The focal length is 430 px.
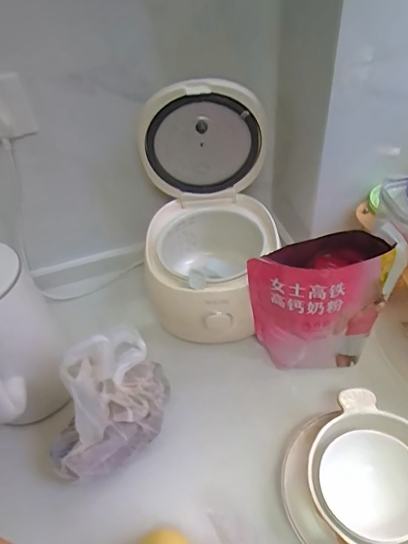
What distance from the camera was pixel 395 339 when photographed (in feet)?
2.296

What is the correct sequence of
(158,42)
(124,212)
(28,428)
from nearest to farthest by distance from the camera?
(28,428) → (158,42) → (124,212)

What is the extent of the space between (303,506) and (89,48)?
66.9cm

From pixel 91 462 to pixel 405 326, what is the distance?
53.5cm

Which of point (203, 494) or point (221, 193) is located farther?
point (221, 193)

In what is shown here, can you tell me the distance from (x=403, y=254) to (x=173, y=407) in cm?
39.4

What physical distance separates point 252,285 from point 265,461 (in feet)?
0.812

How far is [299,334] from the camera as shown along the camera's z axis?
619 mm

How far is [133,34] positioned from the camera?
2.145 feet

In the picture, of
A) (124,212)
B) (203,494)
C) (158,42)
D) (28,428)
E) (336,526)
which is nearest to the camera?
(336,526)

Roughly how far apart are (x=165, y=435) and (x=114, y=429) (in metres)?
0.094

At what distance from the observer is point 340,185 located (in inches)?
29.83

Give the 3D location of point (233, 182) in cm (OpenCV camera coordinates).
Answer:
(5.1, -15.4, 74.5)

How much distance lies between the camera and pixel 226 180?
742mm

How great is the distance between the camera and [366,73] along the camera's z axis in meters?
0.621

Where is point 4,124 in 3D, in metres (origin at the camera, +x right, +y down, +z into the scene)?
(-0.301, -0.223, 0.653)

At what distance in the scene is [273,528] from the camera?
20.93 inches

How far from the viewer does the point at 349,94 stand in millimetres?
631

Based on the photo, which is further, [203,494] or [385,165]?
[385,165]

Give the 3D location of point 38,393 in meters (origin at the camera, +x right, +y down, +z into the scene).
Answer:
(-0.253, 0.186, 0.664)

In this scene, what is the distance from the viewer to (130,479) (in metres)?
0.604

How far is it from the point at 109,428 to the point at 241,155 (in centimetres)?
45.8
